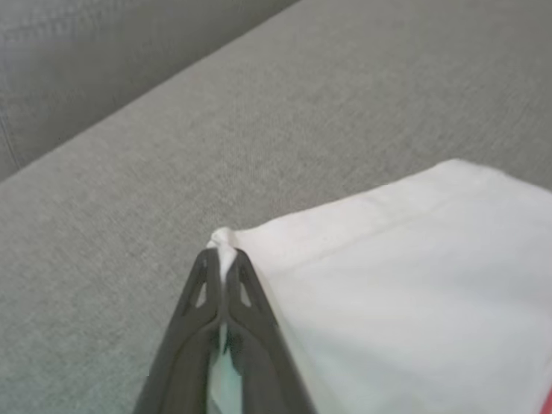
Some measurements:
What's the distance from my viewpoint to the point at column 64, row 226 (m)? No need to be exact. approx. 0.13m
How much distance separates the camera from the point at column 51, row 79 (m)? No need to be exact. approx. 0.24m
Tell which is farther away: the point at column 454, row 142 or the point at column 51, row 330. the point at column 454, row 142
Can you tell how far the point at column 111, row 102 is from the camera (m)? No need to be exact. approx. 0.28m
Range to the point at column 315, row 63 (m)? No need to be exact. approx. 0.21m
